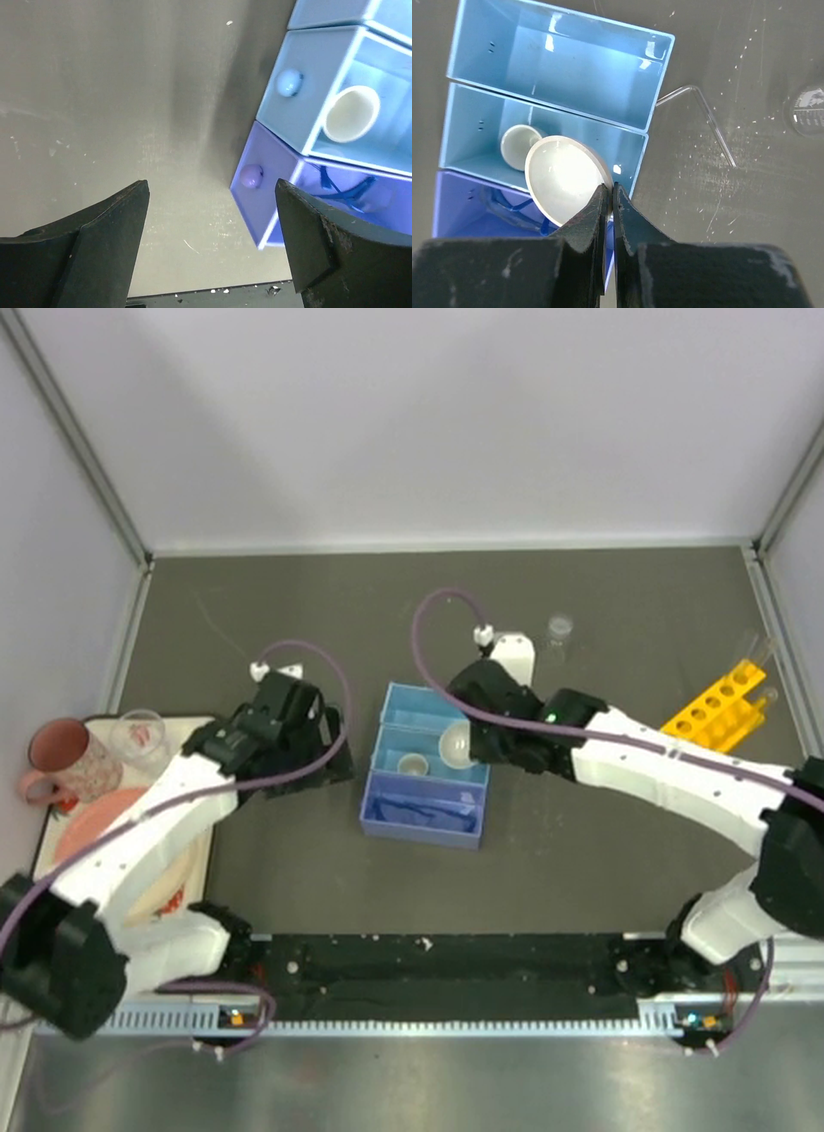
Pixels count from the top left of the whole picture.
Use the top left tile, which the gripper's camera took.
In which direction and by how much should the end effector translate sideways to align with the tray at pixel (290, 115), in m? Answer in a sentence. The left-right offset of the tray at pixel (290, 115) with respect to the end effector is 0.054 m right.
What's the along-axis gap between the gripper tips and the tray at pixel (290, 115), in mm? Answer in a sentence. Along the gripper's pointing direction, the tray at pixel (290, 115) lies ahead of the fingertips by 50 mm.
